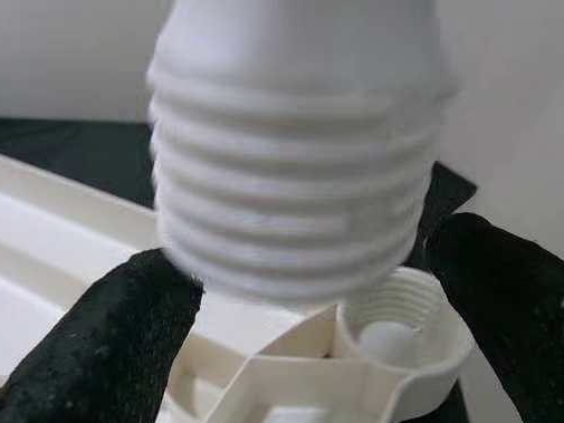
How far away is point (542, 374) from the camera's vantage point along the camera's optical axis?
0.065 meters

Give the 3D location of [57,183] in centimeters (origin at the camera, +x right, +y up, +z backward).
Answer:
(-13.3, 1.6, -27.5)

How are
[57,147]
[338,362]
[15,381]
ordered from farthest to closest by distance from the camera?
[57,147]
[338,362]
[15,381]

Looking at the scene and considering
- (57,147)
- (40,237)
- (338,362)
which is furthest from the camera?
(57,147)

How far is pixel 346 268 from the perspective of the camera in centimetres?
6.8

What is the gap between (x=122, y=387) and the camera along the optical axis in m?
0.065

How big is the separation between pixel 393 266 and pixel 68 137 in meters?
0.382

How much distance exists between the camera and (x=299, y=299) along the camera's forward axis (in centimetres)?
7.0

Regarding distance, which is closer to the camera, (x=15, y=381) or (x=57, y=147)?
(x=15, y=381)

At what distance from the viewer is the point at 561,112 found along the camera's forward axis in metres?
0.389

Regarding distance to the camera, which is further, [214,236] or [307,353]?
[307,353]

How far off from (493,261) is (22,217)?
0.285m

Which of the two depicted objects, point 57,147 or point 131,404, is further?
point 57,147

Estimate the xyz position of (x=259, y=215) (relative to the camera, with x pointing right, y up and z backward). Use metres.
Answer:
(-0.003, -0.001, -0.064)

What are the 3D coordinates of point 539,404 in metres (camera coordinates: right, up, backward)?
(0.039, -0.029, -0.066)

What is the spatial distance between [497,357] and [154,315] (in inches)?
2.34

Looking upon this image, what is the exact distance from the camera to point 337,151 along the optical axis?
60mm

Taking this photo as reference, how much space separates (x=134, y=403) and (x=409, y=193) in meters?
0.053

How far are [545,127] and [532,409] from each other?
40.0cm

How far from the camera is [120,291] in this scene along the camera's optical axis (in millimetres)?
74

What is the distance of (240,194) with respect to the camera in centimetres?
6.3

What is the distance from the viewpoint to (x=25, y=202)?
29.0 centimetres
